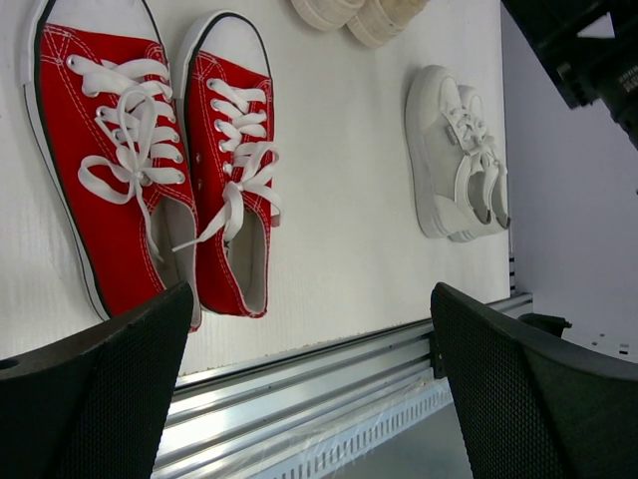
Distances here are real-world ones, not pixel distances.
Straight-line distance, the spot at x=459, y=143 to the spot at x=500, y=282: 35.2 cm.
The distance from the camera to the spot at x=459, y=143 is 51.6 cm.
The nearer to the camera, of the spot at x=500, y=282 and the spot at x=382, y=423, is the spot at x=382, y=423.
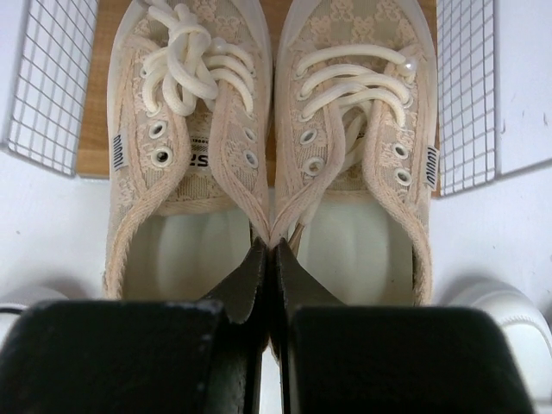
Straight-line distance, the spot at x=398, y=197 to the spot at x=265, y=36: 11.2 cm.
The distance from the camera to the spot at x=265, y=36 is 18.1 cm.
